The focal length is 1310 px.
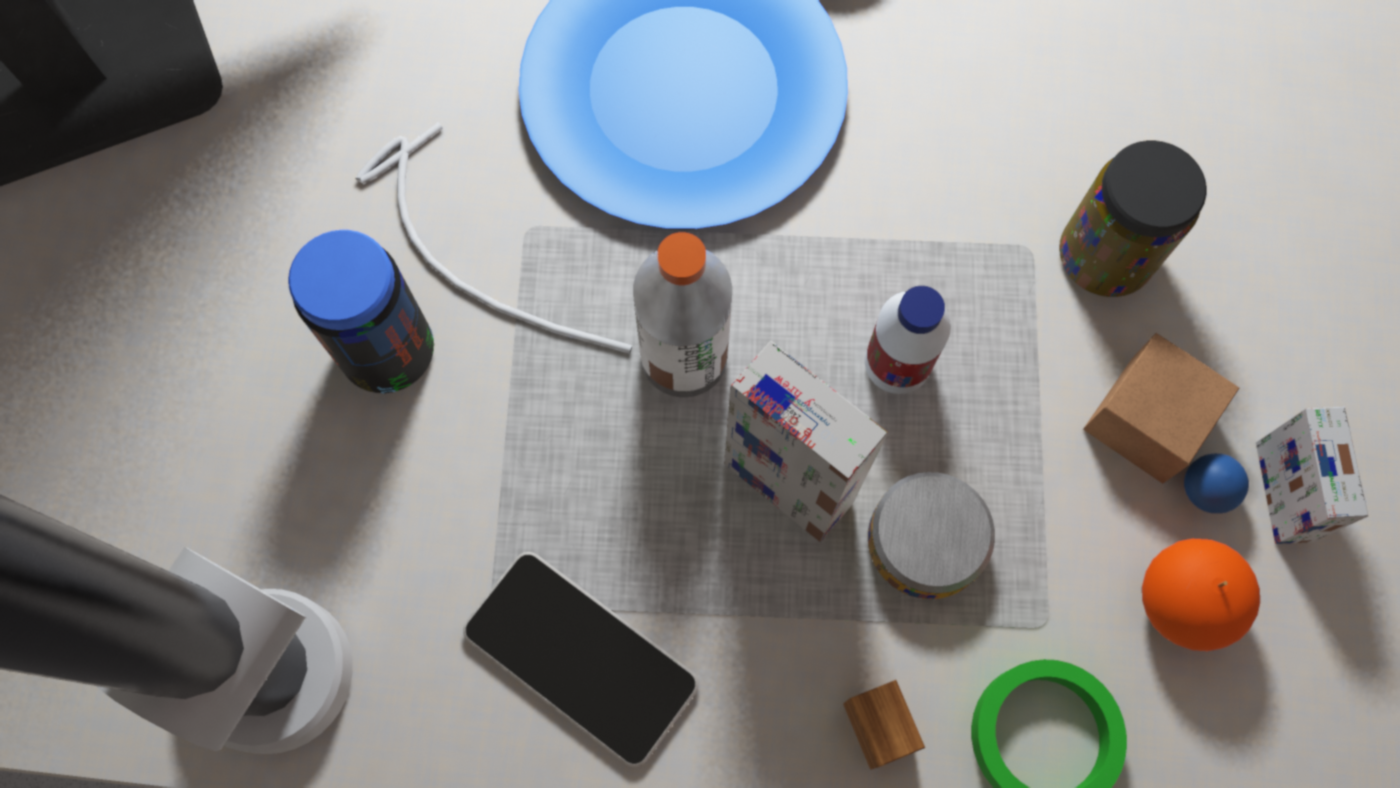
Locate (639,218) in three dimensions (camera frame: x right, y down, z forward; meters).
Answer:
(-0.046, -0.133, 0.993)

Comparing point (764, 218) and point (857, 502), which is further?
point (764, 218)

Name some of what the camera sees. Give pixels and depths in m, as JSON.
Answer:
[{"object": "can", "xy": [931, 535], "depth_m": 0.899}]

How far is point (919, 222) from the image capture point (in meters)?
1.01

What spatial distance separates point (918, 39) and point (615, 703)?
1.896 ft

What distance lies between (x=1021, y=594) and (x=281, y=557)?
525mm

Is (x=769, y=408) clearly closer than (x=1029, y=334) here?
Yes

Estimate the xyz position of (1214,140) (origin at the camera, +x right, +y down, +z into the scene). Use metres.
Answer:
(0.407, -0.201, 1.035)

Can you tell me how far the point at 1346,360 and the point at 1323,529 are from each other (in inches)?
6.22

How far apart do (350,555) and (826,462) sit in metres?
0.37

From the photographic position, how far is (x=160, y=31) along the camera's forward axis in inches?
41.40

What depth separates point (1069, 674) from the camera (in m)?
0.88

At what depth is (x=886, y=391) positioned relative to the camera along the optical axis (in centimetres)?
96.8

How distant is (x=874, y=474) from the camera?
949mm

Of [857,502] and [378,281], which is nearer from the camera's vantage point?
[378,281]

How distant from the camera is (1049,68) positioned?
105.5cm

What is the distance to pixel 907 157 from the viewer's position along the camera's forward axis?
3.379ft

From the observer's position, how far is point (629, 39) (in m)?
1.06
